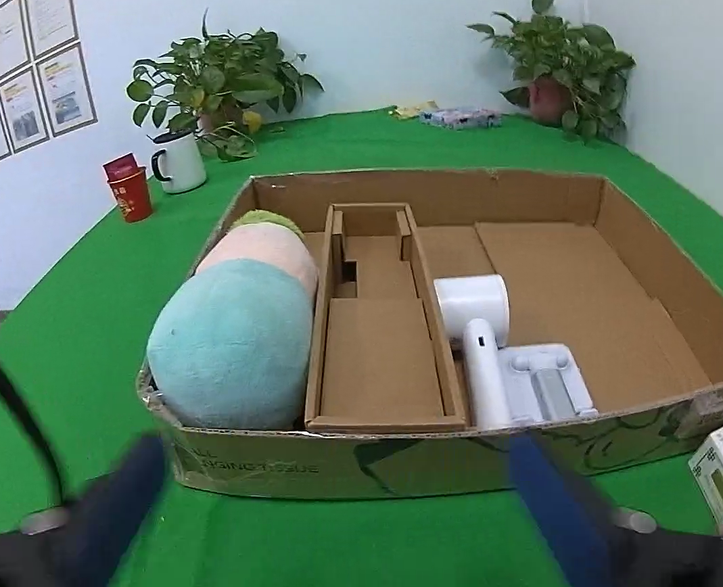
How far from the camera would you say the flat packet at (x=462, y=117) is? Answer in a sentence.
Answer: Along the camera's viewing axis, the flat packet at (x=462, y=117) is 36.1 inches out.
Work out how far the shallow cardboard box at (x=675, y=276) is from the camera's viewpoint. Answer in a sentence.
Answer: Relative to the camera, the shallow cardboard box at (x=675, y=276) sits at a depth of 12.0 inches.
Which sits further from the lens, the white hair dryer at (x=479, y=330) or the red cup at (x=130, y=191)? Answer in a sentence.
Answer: Out of the red cup at (x=130, y=191) and the white hair dryer at (x=479, y=330), the one further from the camera is the red cup.
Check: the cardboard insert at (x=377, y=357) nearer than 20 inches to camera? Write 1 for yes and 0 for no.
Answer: 1
